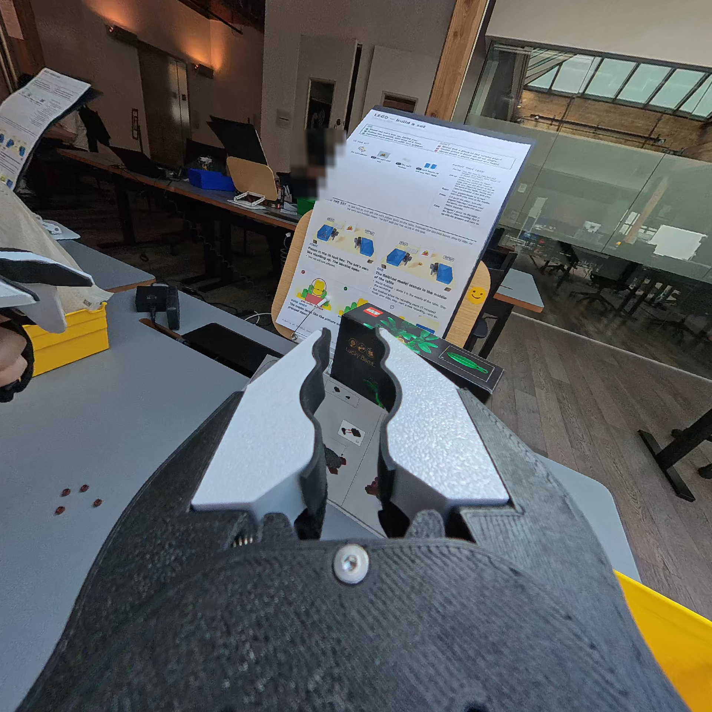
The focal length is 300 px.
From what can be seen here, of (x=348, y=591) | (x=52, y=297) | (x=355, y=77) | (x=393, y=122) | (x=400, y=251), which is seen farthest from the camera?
(x=355, y=77)

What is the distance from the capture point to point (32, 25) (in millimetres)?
3287

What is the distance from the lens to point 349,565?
5.3 cm

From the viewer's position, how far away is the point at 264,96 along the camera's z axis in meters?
4.430

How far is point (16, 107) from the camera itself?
0.863 meters

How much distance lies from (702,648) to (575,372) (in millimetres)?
2952

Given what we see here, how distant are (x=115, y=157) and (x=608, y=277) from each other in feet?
16.119

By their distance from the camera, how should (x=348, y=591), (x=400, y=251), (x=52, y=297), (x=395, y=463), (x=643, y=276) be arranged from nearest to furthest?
(x=348, y=591), (x=395, y=463), (x=52, y=297), (x=400, y=251), (x=643, y=276)

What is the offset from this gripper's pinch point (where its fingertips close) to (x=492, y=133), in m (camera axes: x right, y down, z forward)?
(0.225, -0.352, 0.336)

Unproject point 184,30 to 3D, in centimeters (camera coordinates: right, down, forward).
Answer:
(-267.8, -508.7, 467.5)

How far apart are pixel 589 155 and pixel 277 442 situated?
4.234 m

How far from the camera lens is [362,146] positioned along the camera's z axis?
499mm

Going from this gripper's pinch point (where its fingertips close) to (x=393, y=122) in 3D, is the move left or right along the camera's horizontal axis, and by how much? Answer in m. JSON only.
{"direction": "right", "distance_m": 0.066}

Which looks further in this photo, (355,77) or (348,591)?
(355,77)

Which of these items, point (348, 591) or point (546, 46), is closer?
point (348, 591)

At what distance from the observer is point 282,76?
4222 millimetres

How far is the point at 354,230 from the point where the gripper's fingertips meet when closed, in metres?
0.386

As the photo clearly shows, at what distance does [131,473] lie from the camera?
1.354 feet

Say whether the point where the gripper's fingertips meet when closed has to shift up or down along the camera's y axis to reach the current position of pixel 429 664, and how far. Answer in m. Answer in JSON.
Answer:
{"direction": "down", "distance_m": 0.055}

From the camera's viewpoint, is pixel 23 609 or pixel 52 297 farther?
pixel 23 609

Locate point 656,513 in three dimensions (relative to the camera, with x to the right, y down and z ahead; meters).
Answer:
(1.542, 0.808, 1.531)

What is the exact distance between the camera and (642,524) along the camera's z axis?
1.457 m

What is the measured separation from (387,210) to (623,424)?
8.714 ft

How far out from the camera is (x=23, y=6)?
3192 mm

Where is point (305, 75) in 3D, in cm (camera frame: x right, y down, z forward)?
(-69.9, -384.8, 409.2)

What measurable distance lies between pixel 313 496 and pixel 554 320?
14.552ft

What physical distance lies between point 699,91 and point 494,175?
3.964 metres
